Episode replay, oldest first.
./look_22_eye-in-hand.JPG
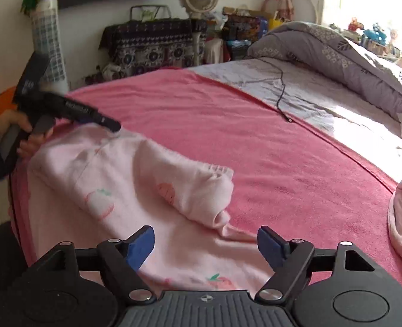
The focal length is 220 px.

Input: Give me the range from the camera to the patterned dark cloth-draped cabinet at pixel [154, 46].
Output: 1.39 metres
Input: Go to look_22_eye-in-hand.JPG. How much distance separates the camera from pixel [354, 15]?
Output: 1.84 metres
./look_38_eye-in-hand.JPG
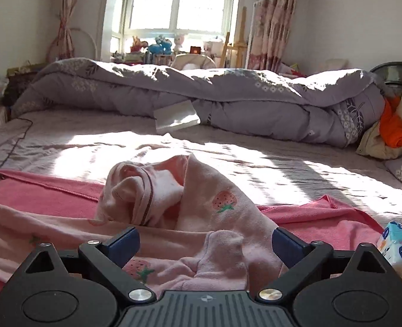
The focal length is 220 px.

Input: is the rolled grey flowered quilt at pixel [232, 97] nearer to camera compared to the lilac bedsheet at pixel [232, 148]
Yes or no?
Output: No
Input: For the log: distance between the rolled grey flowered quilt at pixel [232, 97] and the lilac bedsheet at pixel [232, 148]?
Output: 0.26 metres
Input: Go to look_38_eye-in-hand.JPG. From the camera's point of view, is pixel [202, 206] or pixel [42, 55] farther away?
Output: Pixel [42, 55]
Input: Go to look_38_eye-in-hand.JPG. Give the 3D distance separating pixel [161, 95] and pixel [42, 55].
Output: 2.29 metres
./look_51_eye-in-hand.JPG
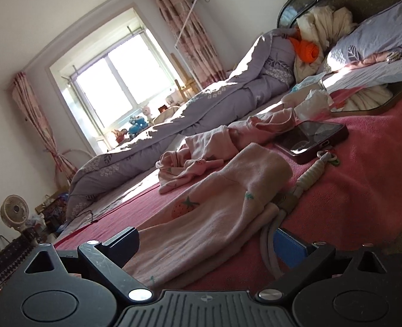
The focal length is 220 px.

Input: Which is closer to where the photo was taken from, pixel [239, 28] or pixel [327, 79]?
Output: Pixel [327, 79]
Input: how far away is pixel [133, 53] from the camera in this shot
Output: 3.06 metres
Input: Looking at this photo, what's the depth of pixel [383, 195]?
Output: 0.15 metres
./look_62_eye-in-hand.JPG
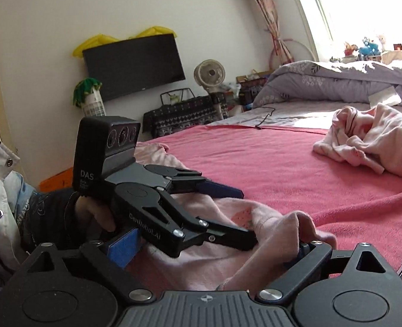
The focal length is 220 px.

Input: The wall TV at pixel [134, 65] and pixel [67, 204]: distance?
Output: 1.85 metres
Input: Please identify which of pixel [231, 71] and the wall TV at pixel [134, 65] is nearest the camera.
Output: The wall TV at pixel [134, 65]
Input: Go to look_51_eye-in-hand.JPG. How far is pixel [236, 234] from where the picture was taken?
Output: 0.17 metres
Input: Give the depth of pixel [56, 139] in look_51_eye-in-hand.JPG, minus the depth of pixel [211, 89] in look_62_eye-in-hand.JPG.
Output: 0.57 metres
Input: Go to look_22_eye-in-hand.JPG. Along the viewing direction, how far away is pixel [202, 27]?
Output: 1.46 metres
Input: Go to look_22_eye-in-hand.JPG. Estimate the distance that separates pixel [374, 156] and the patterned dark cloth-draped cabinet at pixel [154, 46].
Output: 1.47 metres
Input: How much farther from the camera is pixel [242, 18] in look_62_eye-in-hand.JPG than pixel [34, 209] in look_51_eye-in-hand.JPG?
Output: 0.52 metres
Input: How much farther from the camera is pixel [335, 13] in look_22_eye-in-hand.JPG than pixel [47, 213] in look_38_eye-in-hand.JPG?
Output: 1.63 metres
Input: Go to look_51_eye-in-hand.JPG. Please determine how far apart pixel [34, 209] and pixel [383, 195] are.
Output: 2.81 metres
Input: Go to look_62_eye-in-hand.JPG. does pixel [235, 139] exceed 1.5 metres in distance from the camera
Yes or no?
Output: No
